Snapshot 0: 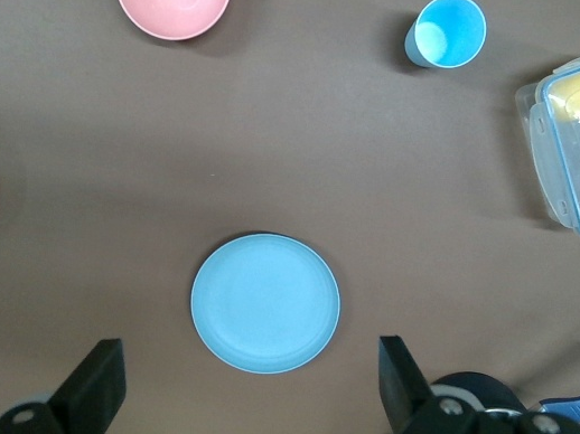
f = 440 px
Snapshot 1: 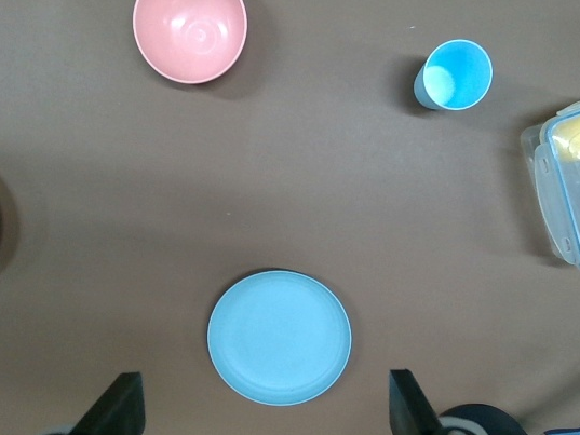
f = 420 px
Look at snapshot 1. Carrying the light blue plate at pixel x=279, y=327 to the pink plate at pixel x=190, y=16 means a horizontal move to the left in the frame.
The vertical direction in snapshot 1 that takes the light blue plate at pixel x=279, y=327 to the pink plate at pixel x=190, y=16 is up.
